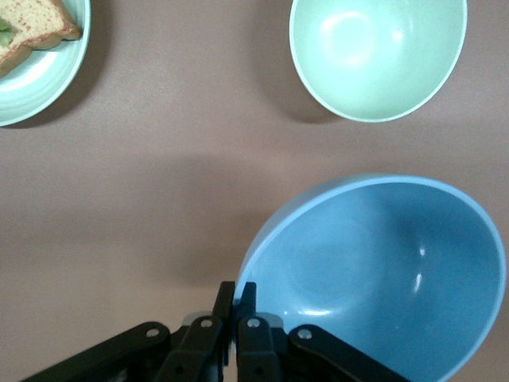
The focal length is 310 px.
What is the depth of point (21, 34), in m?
0.24
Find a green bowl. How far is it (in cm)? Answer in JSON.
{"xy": [371, 59], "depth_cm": 27.7}
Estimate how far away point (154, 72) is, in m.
0.28
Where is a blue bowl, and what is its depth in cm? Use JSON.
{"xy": [390, 262], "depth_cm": 19.0}
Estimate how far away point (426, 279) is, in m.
0.18
